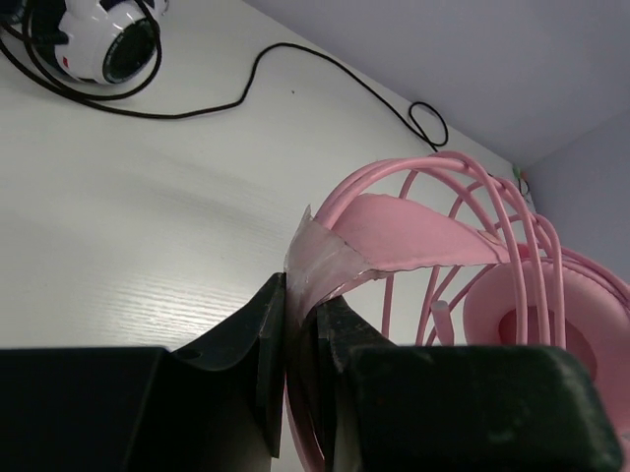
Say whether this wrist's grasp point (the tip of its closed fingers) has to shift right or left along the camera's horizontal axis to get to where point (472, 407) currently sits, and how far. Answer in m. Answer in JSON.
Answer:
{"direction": "right", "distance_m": 0.018}

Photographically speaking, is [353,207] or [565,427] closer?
[565,427]

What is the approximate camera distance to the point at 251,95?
45.8 centimetres

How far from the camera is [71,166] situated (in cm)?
30.6

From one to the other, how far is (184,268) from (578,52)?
2.274 ft

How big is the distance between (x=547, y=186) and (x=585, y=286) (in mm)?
726

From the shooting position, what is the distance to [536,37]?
59.4cm

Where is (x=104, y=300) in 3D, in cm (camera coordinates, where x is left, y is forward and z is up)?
(15.6, 28.0, -4.3)

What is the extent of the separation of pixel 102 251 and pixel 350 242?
0.776 ft

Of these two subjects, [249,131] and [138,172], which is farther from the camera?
[249,131]

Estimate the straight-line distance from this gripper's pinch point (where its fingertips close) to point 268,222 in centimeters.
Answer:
25.1

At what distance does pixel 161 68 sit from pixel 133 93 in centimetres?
7.0

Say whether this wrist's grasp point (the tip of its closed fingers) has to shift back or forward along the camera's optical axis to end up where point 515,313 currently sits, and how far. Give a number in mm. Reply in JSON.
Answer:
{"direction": "forward", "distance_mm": 71}

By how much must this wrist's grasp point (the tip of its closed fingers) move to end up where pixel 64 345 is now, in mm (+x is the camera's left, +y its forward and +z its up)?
(164, 106, -54)

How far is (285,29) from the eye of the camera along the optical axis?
558mm

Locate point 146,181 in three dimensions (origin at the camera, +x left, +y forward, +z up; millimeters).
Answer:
(151, 337, 53)

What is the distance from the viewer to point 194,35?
0.446m

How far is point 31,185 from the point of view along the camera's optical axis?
11.18 inches

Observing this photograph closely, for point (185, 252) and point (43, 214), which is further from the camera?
point (185, 252)

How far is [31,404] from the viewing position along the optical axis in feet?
0.102

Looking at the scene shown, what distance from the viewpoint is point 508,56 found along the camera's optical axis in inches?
24.45

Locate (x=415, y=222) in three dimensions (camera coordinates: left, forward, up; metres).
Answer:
(-0.039, 0.153, 0.007)

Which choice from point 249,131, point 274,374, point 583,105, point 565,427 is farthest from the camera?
point 583,105

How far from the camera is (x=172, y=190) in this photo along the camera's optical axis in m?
0.349

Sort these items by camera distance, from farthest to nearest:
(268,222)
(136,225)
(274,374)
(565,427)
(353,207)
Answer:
(268,222) > (136,225) > (353,207) > (274,374) > (565,427)

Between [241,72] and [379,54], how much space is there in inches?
10.22

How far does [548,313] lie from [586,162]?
71.8cm
